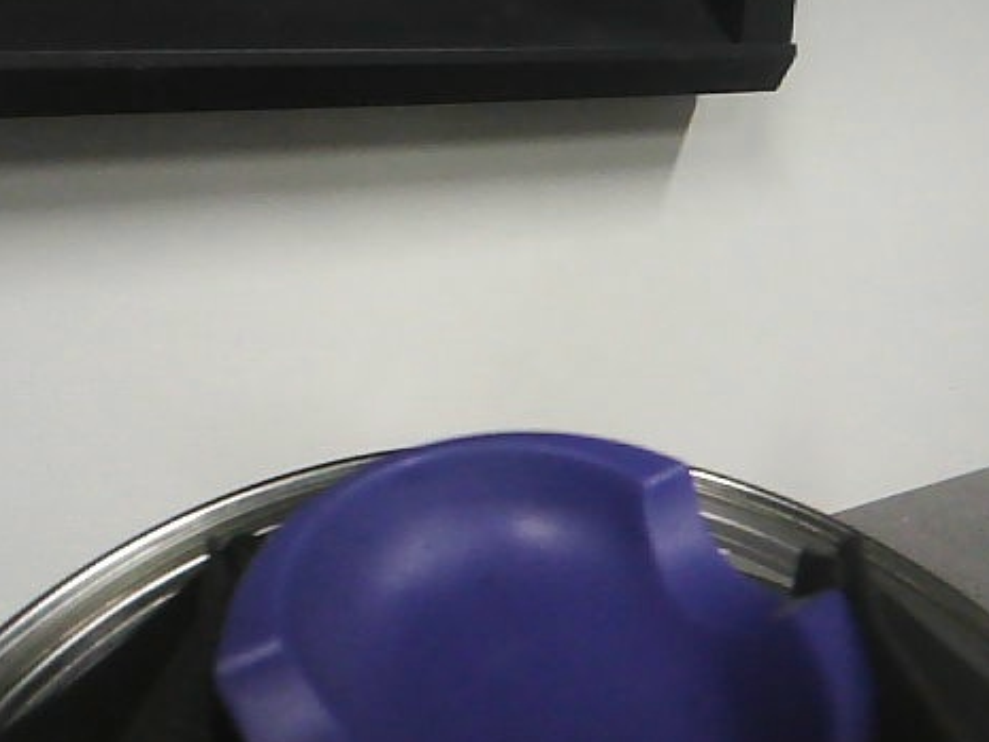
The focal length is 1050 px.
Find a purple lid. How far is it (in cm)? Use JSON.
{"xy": [500, 658], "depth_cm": 10.2}
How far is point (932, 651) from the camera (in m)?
0.089
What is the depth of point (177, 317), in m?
0.466
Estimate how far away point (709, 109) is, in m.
0.582
